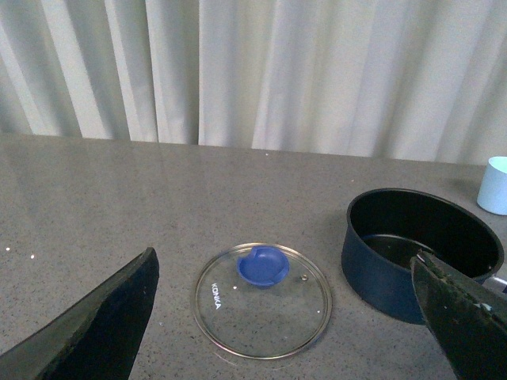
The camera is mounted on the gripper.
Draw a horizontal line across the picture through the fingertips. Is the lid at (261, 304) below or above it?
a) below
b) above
a
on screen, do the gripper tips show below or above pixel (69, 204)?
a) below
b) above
a
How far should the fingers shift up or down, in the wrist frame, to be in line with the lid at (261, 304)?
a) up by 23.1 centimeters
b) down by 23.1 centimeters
b
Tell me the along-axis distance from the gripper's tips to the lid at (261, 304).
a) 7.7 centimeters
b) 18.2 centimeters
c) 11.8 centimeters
b
